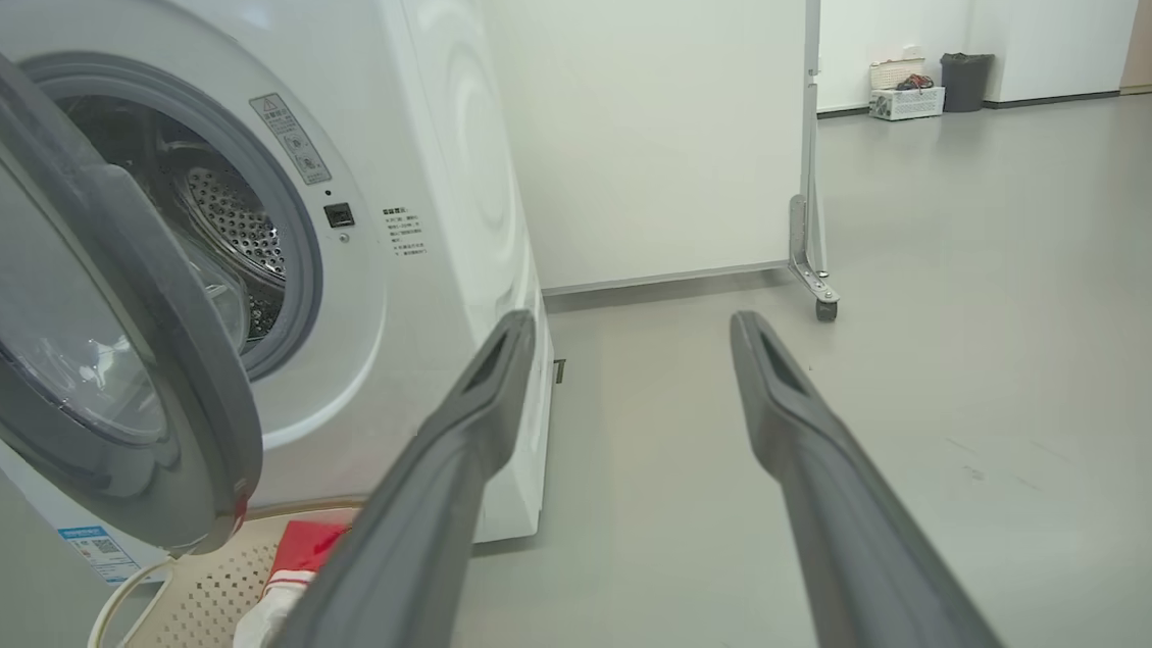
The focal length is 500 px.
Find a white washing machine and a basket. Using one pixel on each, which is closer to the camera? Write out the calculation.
White washing machine: at (252, 47), depth ≈ 39.0 cm
Basket: at (887, 72), depth ≈ 322.6 cm
Compare the depths: 39.0 < 322.6
Answer: white washing machine
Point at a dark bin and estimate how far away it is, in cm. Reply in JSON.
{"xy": [964, 67], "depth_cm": 298.4}
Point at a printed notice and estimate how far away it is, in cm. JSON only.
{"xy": [270, 108], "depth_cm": 42.4}
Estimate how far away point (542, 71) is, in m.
1.00
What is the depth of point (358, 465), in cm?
59.2
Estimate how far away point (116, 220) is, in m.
0.27
